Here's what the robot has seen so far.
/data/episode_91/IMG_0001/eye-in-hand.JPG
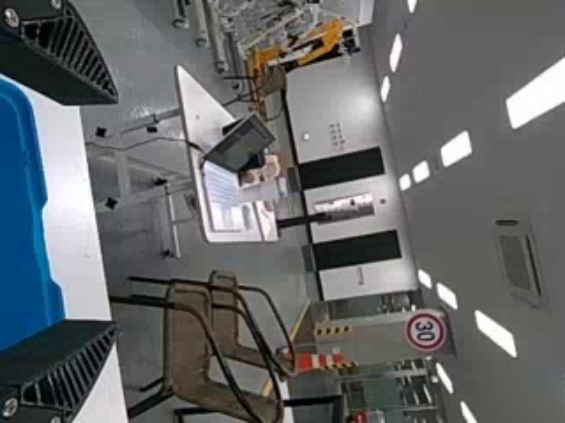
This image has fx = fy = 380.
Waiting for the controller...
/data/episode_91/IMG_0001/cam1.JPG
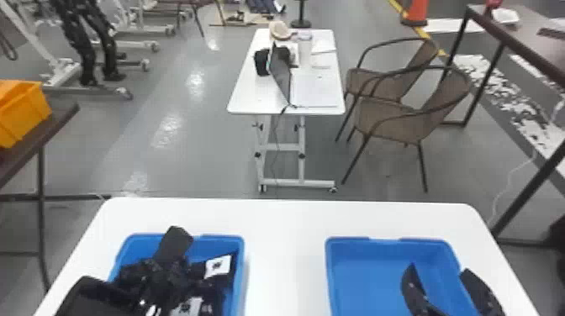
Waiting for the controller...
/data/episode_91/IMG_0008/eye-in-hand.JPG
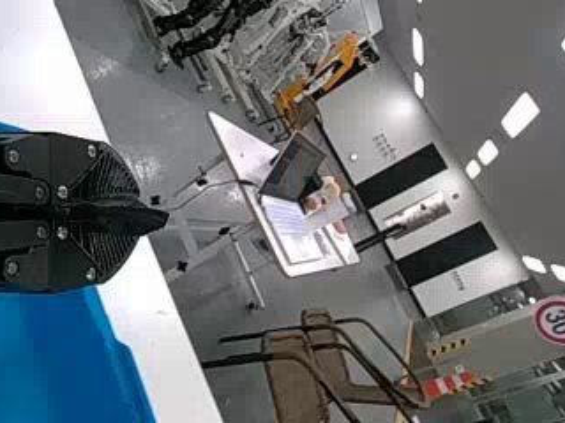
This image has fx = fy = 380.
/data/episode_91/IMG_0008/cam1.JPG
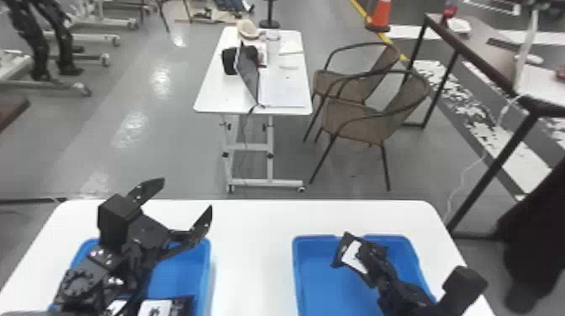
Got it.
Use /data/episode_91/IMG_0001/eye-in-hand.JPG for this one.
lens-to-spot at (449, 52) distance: 4.80 m.
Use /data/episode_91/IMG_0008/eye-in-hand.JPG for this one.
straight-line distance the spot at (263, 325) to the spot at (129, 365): 2.14 m.
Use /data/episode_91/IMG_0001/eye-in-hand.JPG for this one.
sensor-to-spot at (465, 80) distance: 4.53 m.
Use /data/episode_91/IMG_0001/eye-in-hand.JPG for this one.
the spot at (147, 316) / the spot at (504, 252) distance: 3.77 m.
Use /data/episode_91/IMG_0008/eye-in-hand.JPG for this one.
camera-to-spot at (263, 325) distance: 2.35 m.
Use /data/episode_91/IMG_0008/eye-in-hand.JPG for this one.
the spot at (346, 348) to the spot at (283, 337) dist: 0.30 m.
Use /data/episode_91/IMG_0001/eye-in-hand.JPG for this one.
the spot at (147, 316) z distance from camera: 2.04 m.
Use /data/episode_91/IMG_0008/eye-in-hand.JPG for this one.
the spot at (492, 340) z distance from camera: 7.10 m.
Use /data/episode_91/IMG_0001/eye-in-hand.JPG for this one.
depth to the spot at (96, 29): 2.10 m.
